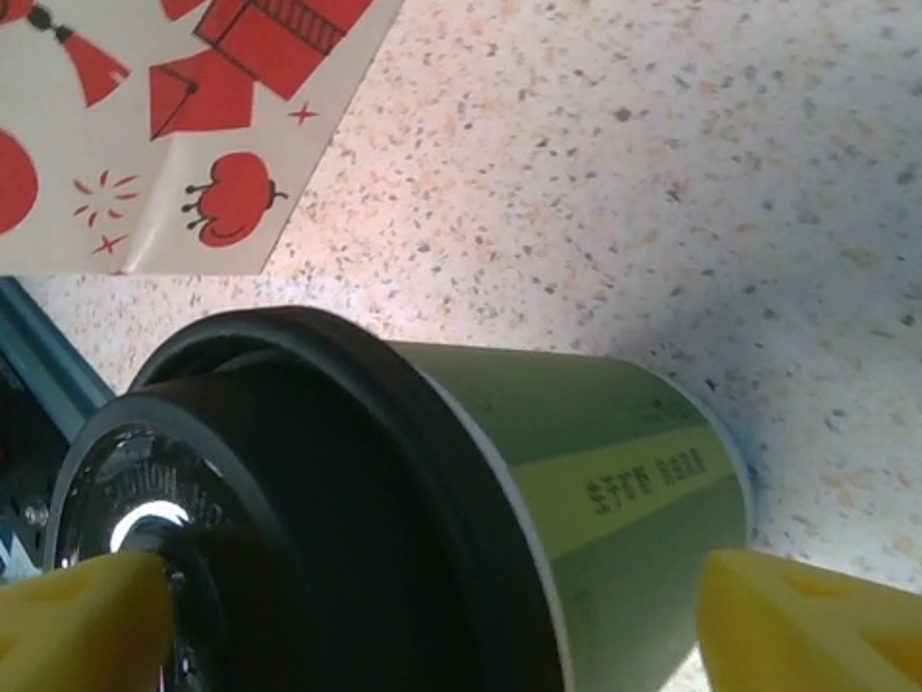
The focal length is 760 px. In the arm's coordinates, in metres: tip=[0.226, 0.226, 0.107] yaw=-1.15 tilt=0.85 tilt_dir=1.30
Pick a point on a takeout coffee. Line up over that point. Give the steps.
Takeout coffee: pixel (611, 476)
Going straight down, the gripper lands at: (431, 588)
Gap right in the image ≈ 0.011 m
Gap up in the image ≈ 0.012 m
Image right, in the arm's axes = (cos(yaw), sin(yaw)) = (cos(-1.15), sin(-1.15)) = (0.408, -0.913)
Image up, in the arm's axes = (-sin(yaw), cos(yaw)) = (0.913, 0.408)
Move = gap right · image right + gap up · image up = 0.011 · (0.408, -0.913) + 0.012 · (0.913, 0.408) = (0.015, -0.005) m
New position = tip + move = (0.226, 0.226) + (0.015, -0.005) = (0.241, 0.221) m
Distance to move = √(0.015² + (-0.005)²) = 0.016 m
Lined up before moving (within 0.02 m)? 0.016 < 0.02, so yes
